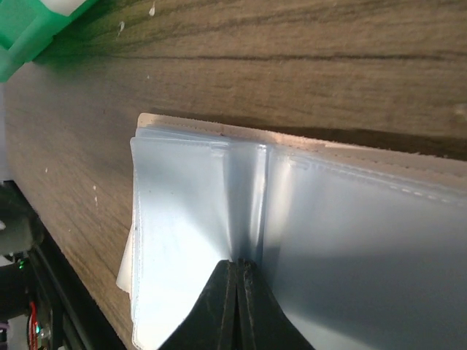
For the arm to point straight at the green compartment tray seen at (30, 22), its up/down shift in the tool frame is 8.2 cm up.
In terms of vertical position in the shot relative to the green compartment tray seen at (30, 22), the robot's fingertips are further down.
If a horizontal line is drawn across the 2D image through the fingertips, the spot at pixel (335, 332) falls below it.
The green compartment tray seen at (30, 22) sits 17.8 cm from the gripper's fingertips.
